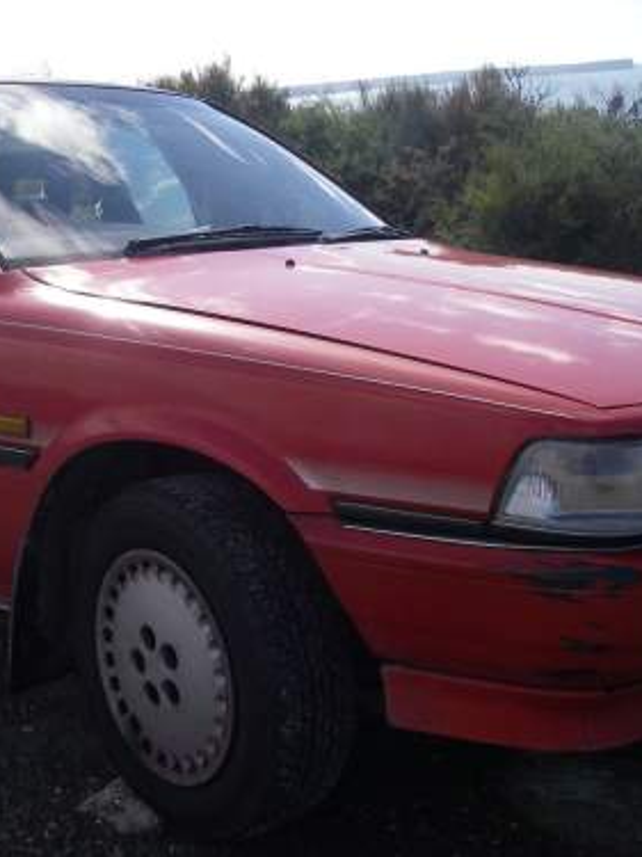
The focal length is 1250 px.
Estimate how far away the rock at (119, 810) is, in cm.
279.5
